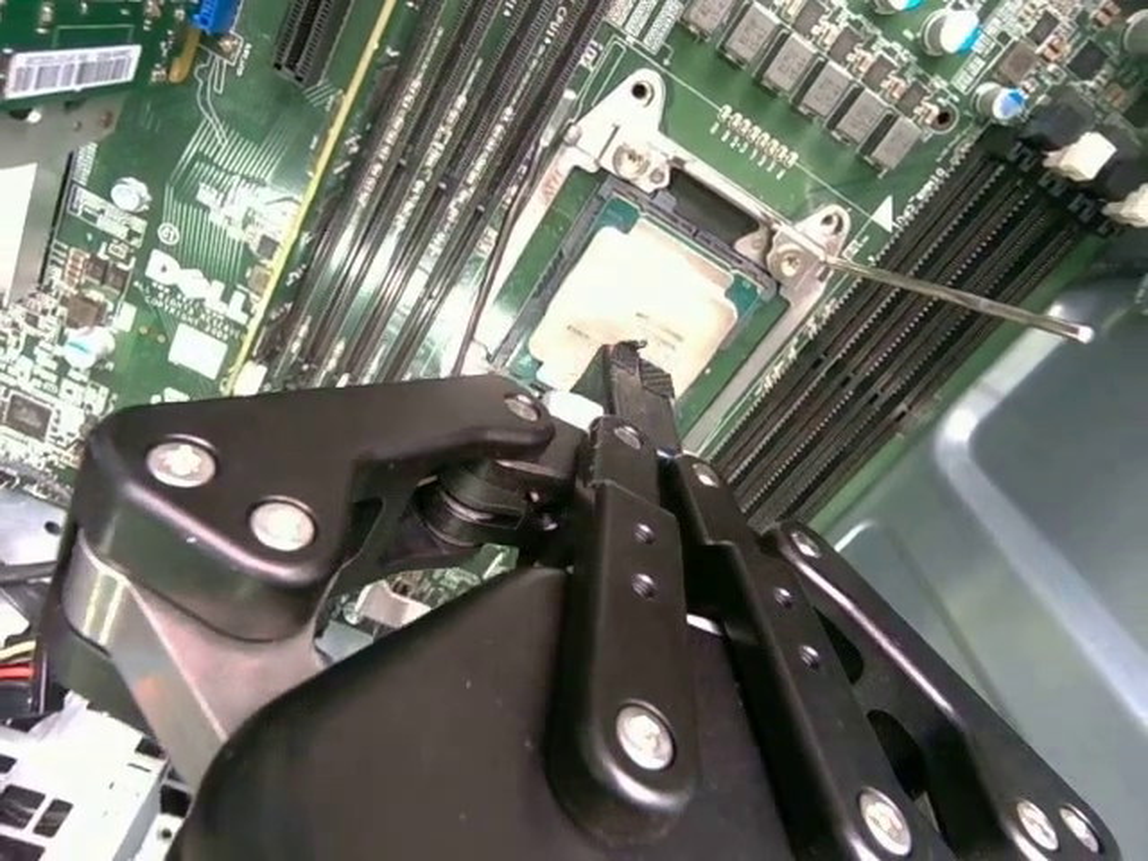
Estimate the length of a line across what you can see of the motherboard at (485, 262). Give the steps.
Actual span ~ 26.4 cm
Opposite edges: (43, 262), (1087, 262)
Span in pixels = 1087 - 43 = 1044 px
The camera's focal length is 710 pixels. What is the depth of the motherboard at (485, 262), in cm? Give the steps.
Depth = focal length * actual span / span in pixels = 710 * 26.4 / 1044 = 18.0 cm
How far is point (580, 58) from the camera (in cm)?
15.5
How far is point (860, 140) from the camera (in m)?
0.16
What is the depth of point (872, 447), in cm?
20.3
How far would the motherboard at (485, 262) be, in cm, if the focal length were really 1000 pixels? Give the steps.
Depth = focal length * actual span / span in pixels = 1000 * 26.4 / 1044 = 25.3 cm
